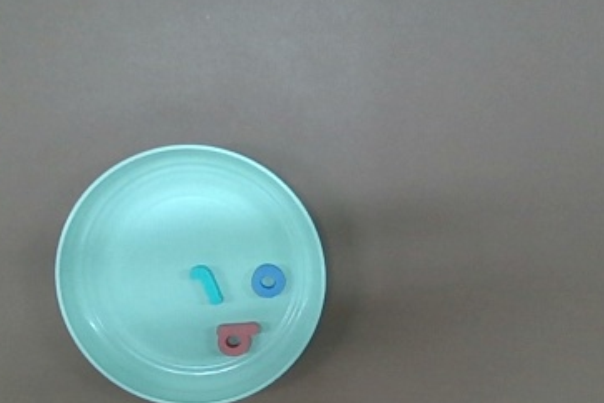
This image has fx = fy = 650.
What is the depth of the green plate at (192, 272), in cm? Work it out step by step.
True span ≈ 19.9 cm
Opposite edges: (55, 275), (325, 275)
Apparent span = 325 - 55 = 270 px
Distance from the camera = focal length * true span / apparent span = 650 * 19.9 / 270 = 47.9 cm
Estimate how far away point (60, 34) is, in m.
0.472
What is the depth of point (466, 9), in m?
0.469
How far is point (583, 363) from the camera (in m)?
0.513
